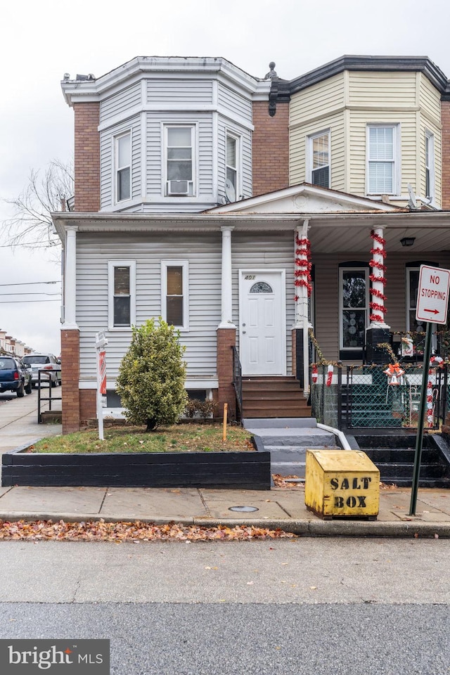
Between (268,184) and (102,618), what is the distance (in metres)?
14.3

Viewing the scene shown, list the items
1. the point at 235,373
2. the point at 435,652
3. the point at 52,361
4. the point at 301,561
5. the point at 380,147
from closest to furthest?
the point at 435,652 < the point at 301,561 < the point at 235,373 < the point at 380,147 < the point at 52,361

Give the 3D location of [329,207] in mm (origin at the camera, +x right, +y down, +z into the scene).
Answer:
(2276, -2843, 14000)

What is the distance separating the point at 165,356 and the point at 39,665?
24.5 ft

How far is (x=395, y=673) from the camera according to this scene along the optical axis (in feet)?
12.4

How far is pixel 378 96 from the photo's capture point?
16.3 m

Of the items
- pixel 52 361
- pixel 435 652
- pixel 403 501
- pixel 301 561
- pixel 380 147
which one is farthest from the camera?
pixel 52 361

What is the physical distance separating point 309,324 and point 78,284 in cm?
516

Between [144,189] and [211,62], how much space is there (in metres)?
3.55

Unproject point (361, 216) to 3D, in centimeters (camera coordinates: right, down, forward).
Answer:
(292, -257, 1370)

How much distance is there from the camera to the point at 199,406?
13.2 meters

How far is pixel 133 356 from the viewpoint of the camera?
1116 centimetres

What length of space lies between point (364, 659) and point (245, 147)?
14843 mm

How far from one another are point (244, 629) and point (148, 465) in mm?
5026

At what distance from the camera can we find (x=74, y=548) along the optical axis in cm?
652

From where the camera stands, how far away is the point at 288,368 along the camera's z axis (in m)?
14.1

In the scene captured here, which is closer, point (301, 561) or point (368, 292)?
point (301, 561)

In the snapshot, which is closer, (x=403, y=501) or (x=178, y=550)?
(x=178, y=550)

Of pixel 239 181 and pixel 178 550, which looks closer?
pixel 178 550

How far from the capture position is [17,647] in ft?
13.2

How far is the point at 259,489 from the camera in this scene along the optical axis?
9.41 m

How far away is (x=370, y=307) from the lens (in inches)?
598

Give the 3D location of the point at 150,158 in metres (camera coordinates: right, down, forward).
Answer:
(-1.84, -4.44, 15.95)
